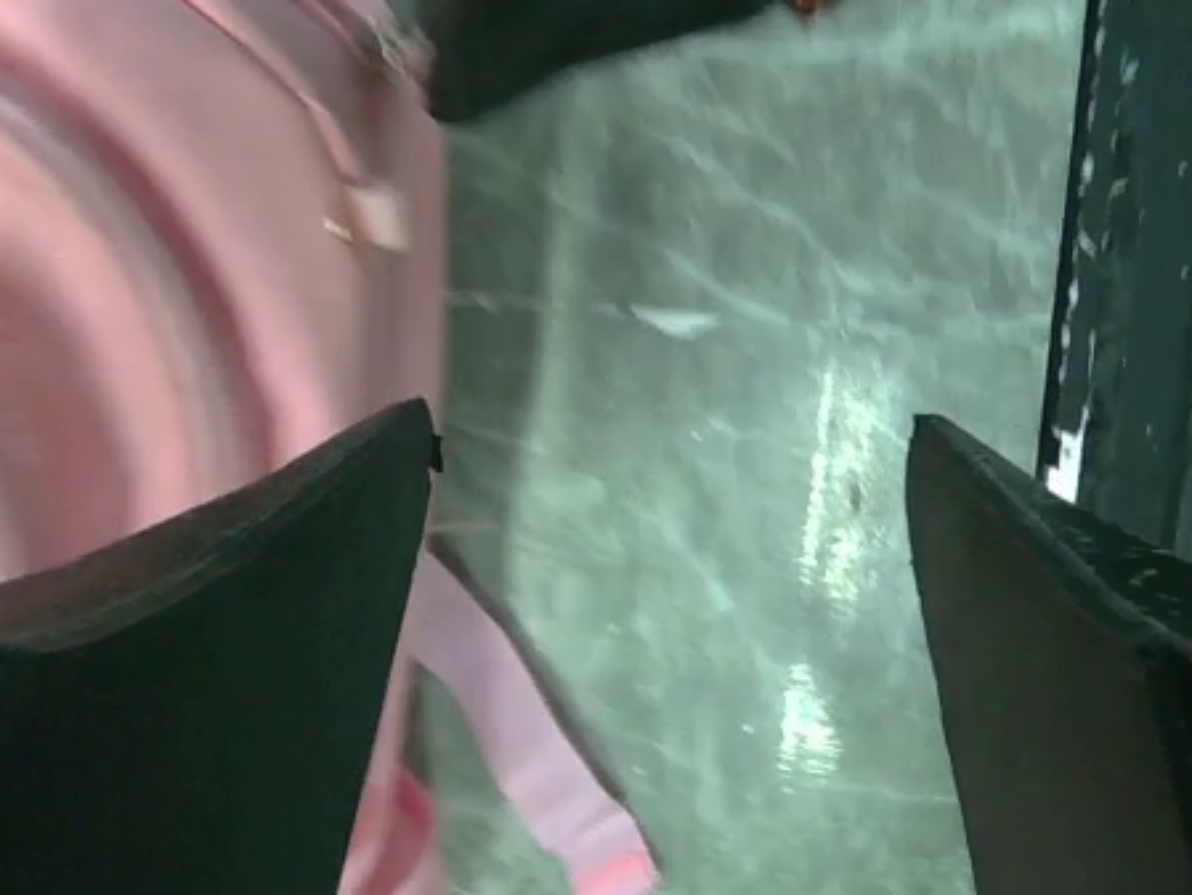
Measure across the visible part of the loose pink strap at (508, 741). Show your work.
Actual size ≈ 2.5 cm
Edge pixels: (484, 758), (553, 712)
Size in pixels = sqrt((553 - 484)^2 + (758 - 712)^2) = 83 px
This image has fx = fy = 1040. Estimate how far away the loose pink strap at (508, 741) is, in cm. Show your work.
Depth = focal length * actual size / size in pixels = 1040 * 2.5 / 83 = 31.3 cm
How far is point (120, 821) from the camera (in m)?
0.072
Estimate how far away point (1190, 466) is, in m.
0.320
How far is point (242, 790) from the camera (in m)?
0.091
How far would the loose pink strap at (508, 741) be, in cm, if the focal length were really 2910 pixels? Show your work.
Depth = focal length * actual size / size in pixels = 2910 * 2.5 / 83 = 87.7 cm
